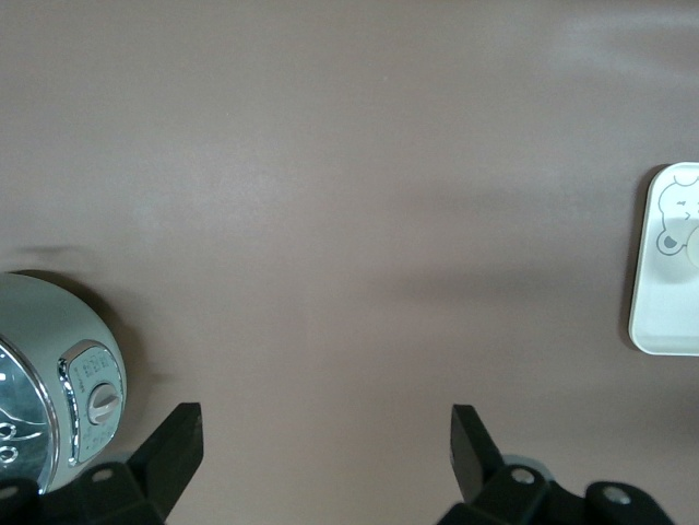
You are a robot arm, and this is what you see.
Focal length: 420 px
end effector approach distance the round silver appliance seen at (55, 383):
21.5 cm
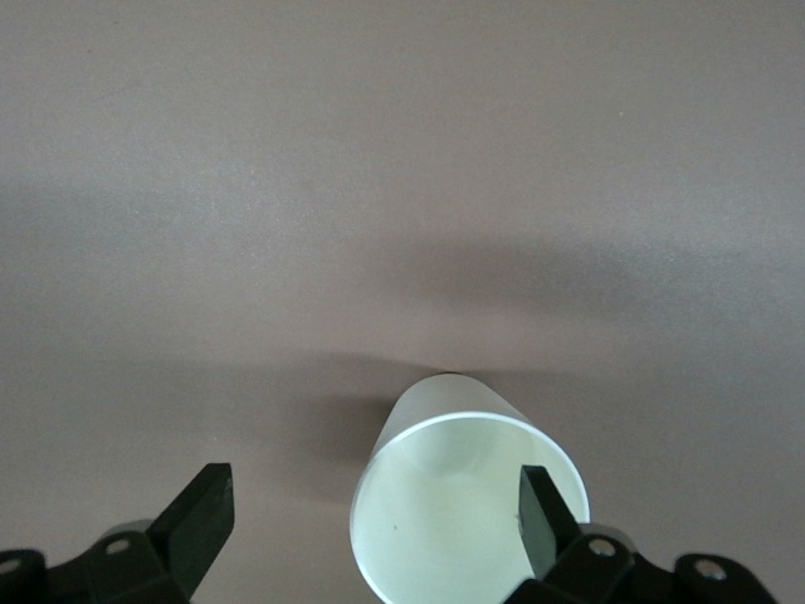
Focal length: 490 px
end effector approach distance the cup seen at (453, 505):
5.6 cm
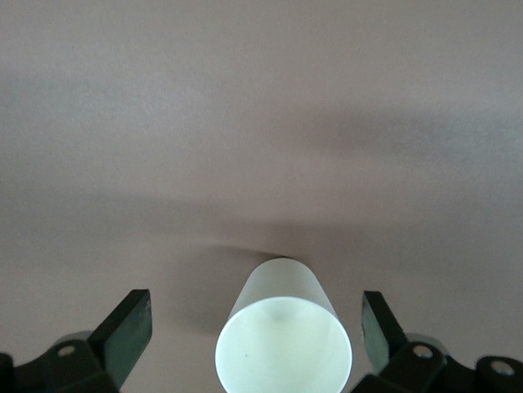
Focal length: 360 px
end effector approach distance the white cup seen at (282, 338):
9.9 cm
